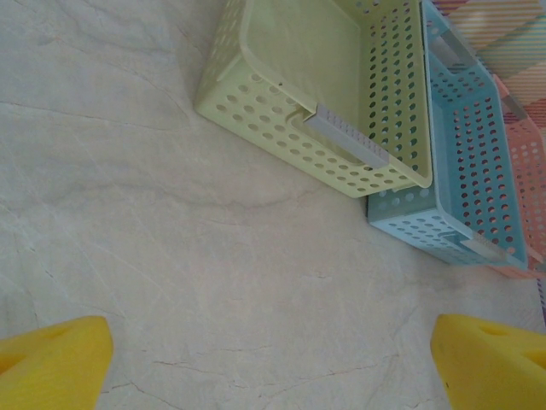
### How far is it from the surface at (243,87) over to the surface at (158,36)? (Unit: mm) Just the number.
96

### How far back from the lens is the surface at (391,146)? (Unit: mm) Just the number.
342

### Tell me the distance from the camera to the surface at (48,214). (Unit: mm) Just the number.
184

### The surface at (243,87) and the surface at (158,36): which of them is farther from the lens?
surface at (158,36)

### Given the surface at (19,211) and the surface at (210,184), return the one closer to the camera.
surface at (19,211)

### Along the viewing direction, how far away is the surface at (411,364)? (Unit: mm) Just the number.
346

